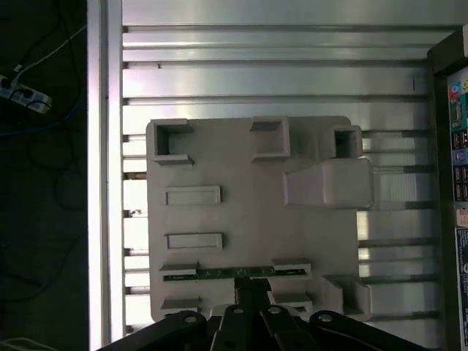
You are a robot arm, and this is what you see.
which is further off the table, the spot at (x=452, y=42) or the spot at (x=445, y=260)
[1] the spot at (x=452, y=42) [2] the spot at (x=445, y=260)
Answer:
[1]
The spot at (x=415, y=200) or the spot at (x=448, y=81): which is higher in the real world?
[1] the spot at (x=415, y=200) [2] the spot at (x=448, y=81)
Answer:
[2]
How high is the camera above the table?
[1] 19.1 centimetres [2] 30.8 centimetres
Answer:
[2]
